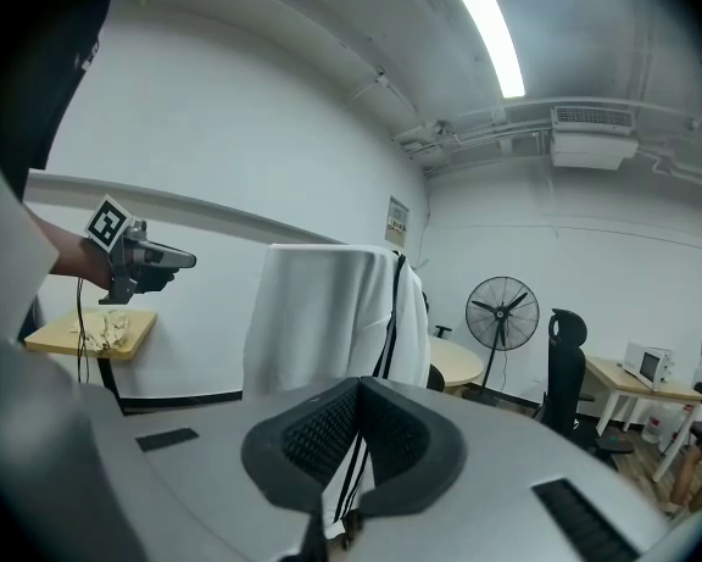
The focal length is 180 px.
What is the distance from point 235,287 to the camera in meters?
1.271

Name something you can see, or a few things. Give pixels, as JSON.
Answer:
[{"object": "garment", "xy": [323, 313]}]

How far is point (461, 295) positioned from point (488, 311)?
0.520 m

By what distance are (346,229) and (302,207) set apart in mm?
475

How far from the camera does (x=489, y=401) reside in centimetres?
155.1

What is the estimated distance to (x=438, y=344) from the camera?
1.342m

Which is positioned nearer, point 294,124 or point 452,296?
point 294,124

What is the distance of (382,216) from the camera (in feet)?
6.710

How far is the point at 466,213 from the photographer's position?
7.367ft

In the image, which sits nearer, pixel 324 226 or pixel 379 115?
pixel 324 226

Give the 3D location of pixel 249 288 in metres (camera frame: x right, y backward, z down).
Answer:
(-0.787, -1.342, 0.053)

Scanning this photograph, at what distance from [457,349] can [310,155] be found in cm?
198.8

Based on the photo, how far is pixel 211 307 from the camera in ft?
3.797

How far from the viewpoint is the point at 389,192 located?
208.9 cm

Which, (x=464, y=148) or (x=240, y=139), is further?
(x=464, y=148)

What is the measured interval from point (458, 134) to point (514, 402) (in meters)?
3.371

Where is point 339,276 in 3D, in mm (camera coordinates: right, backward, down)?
(-17, -272, -7)

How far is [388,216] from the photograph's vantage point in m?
2.120
